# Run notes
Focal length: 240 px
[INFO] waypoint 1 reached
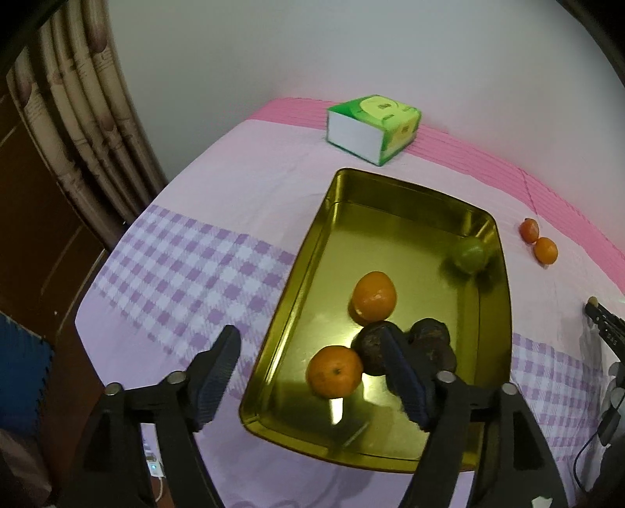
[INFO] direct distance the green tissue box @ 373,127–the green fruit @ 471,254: 19.2 centimeters
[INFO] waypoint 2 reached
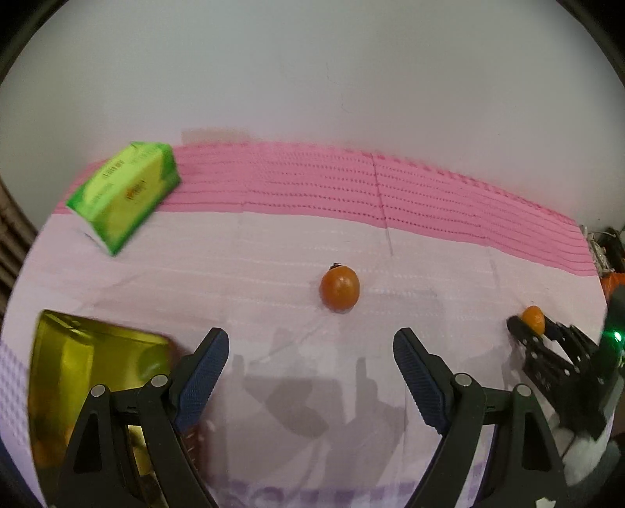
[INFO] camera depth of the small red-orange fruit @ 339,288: 17.8 centimeters
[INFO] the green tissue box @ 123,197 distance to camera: 19.1 centimeters
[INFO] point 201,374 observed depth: 7.8 centimeters
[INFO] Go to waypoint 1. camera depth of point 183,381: 6.9 centimeters
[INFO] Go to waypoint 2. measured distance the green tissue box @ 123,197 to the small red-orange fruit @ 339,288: 23.8 centimeters
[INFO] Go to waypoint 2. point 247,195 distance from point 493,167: 40.3 centimeters
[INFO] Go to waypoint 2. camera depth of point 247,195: 25.7 centimeters
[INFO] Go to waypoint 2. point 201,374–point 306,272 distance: 13.9 centimeters
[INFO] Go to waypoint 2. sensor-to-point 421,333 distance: 18.2 centimeters
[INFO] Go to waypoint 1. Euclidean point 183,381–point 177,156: 96.3 centimeters
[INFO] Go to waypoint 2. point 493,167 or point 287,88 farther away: point 493,167
